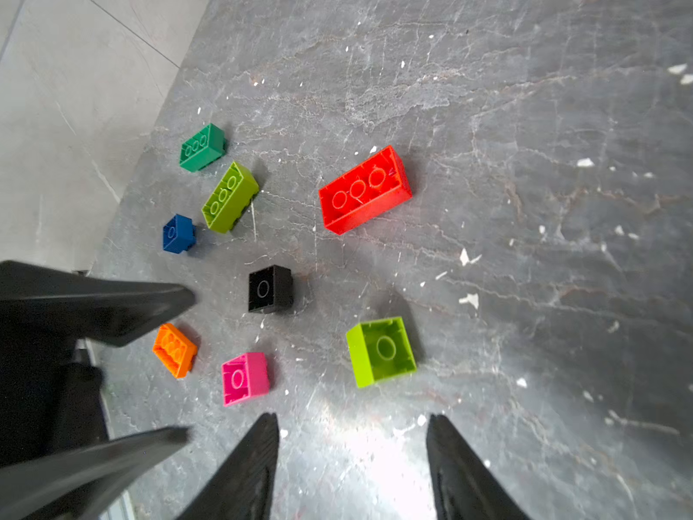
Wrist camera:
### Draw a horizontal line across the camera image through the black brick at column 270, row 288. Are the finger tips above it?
No.

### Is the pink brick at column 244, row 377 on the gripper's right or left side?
Left.

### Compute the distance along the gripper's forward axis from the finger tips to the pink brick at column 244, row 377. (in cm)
10.5 cm.

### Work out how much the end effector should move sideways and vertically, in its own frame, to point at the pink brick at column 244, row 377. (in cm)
Left: 9.1 cm / down: 9.2 cm.

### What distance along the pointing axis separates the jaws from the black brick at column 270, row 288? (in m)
0.137 m.

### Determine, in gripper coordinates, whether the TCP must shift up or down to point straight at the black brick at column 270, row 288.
Down.

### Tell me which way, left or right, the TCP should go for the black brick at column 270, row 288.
Left.

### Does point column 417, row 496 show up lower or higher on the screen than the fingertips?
Lower.

